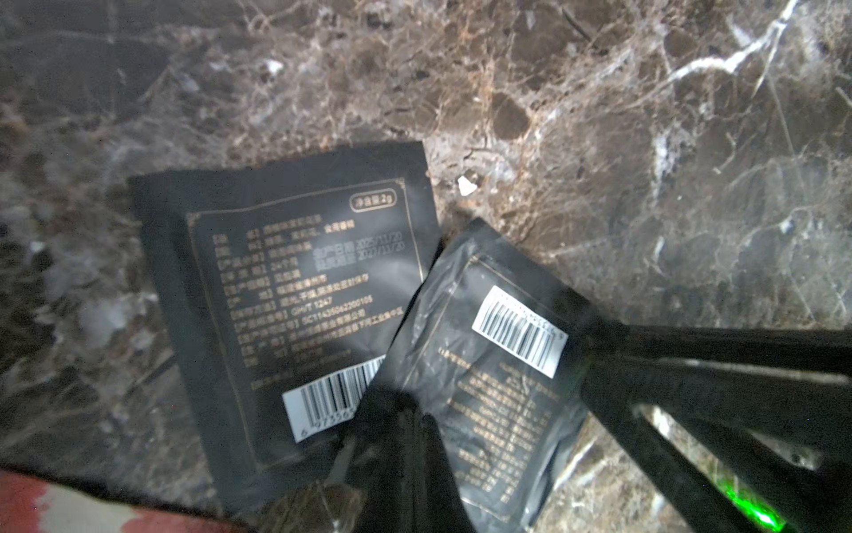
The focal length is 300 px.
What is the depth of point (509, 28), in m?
0.109
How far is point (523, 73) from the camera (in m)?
0.111
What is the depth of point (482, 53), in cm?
10.6
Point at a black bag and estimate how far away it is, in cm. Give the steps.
Pixel: (291, 252)
Edges: (276, 163), (334, 452)
Apparent size = √((334 − 276)² + (452 − 163)²) = 295 px
Actual size ≈ 8.2 cm
Distance = focal length × actual size / apparent size = 300 × 8.2 / 295 = 8.3 cm
